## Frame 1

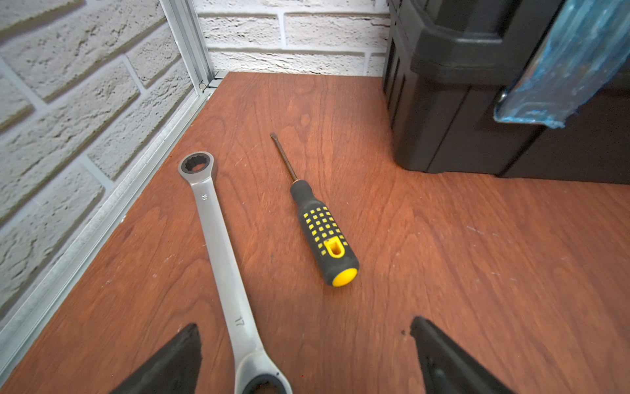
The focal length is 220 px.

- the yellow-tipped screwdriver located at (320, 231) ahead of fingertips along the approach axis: 2.6 in
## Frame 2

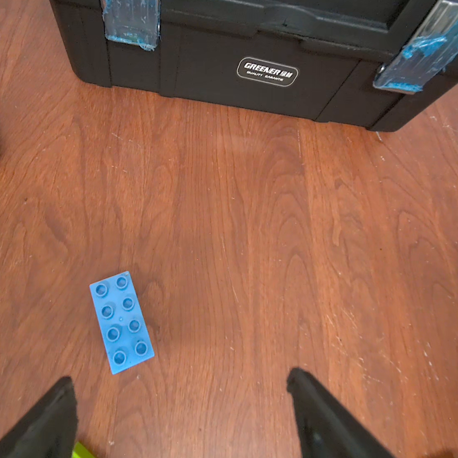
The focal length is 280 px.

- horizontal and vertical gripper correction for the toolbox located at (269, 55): 2.8 in right; 3.9 in up
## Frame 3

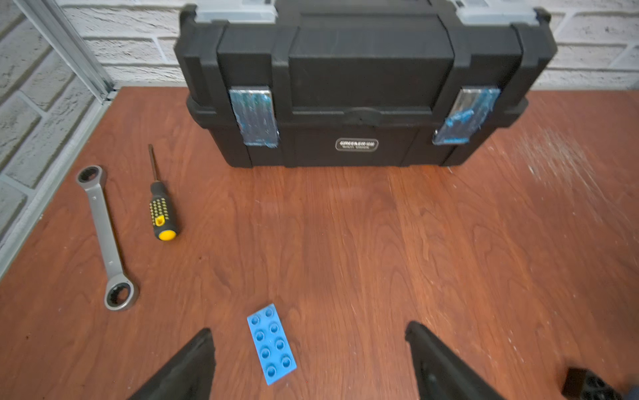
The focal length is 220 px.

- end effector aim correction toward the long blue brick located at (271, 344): 1.8 in left; 5.4 in down
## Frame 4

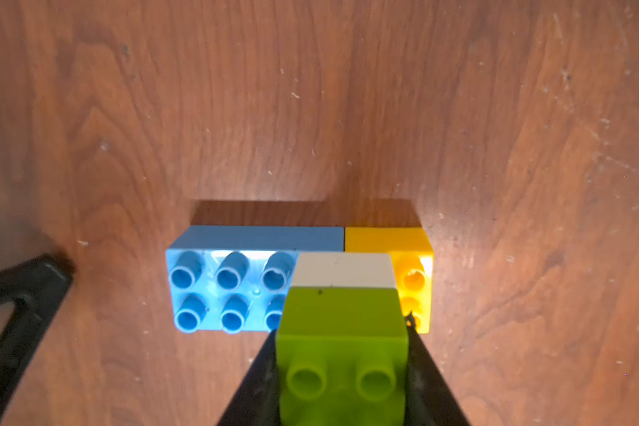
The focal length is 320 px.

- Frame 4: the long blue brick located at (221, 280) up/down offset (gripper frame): 0.2 in up
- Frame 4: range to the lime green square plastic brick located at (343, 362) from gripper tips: 1.0 in
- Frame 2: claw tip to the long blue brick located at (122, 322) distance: 4.8 in
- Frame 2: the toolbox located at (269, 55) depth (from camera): 9.8 in
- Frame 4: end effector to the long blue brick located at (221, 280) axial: 0.8 in
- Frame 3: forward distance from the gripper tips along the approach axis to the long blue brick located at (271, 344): 3.2 in
